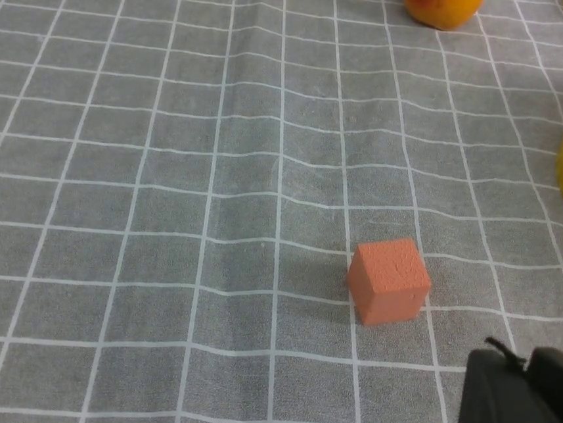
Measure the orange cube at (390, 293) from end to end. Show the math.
Real span ≈ 4.9 cm
Endpoints: (383, 242), (394, 322)
Apparent span = √((394 - 383)² + (322 - 242)²) = 81 px
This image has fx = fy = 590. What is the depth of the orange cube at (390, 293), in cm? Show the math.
Distance = focal length × real span / apparent span = 590 × 4.9 / 81 = 35.7 cm
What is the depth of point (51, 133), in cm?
42.3
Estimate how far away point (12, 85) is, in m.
0.447
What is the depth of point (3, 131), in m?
0.418
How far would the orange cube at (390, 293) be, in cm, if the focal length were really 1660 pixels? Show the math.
Distance = focal length × real span / apparent span = 1660 × 4.9 / 81 = 100.4 cm
